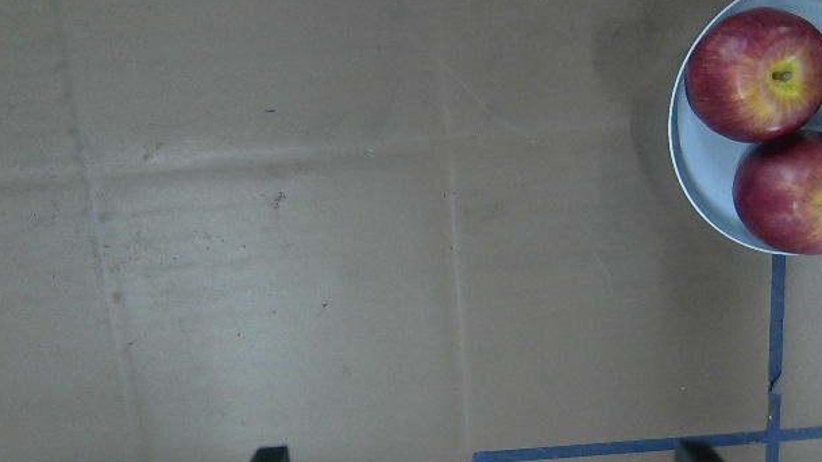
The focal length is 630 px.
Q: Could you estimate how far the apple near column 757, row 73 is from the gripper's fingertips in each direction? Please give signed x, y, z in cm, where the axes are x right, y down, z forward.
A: [17.3, -14.9, 19.4]
